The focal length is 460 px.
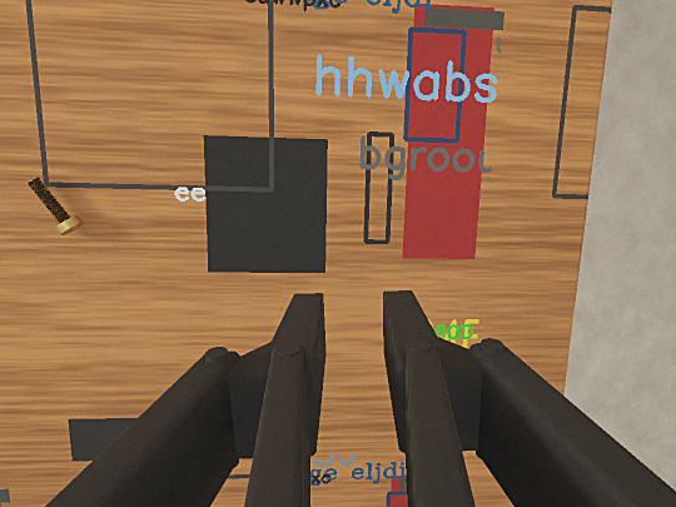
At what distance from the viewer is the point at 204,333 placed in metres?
0.169

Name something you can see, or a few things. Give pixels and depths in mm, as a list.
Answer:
- bolt (55, 208): 152 mm

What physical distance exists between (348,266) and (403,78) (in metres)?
0.067

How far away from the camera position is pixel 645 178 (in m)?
1.079

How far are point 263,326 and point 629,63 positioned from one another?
1195 millimetres

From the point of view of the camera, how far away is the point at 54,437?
176 mm

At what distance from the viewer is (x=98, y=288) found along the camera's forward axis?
0.164m

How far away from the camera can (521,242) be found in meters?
0.165

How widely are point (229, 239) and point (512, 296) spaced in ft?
0.347

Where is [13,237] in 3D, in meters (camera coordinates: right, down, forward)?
(-0.109, -0.006, 0.159)

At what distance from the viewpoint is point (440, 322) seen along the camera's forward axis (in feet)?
0.562

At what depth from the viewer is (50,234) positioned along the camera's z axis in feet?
0.522

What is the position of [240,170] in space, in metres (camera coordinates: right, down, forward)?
(-0.033, -0.028, 0.156)

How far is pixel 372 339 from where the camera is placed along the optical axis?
0.563ft

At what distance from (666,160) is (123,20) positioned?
127.6 cm

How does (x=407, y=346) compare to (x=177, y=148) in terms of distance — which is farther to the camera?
(x=177, y=148)

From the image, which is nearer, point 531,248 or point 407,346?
point 407,346
